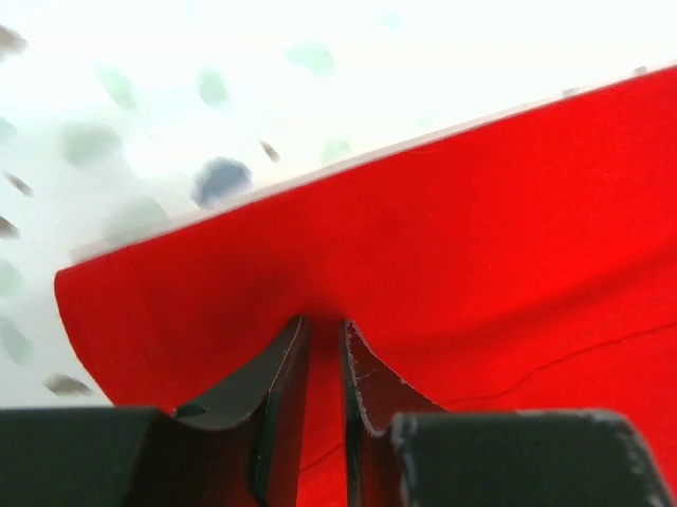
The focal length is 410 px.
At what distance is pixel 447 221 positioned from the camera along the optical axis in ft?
0.481

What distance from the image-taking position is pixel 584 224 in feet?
0.509

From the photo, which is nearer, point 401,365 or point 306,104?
point 306,104

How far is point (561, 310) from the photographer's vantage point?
165 mm

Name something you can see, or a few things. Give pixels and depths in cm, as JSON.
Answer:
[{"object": "red cloth", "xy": [476, 243], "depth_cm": 15.0}]

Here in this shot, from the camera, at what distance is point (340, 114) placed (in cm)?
13.3

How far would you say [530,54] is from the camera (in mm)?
138

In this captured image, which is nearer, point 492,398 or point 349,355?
point 349,355

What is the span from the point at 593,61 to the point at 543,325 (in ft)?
0.326

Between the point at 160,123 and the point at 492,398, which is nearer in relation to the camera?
the point at 160,123

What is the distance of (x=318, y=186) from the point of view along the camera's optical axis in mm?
137

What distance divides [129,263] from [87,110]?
4.8cm

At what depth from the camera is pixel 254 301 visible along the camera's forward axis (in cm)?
14.5

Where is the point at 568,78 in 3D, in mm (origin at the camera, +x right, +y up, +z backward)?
(78, 62, -142)

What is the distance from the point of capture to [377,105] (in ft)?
0.440

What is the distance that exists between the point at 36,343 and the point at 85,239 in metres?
0.042

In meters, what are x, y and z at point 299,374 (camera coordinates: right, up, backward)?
(-0.013, -0.033, -0.114)

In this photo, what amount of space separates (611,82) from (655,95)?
0.69 inches
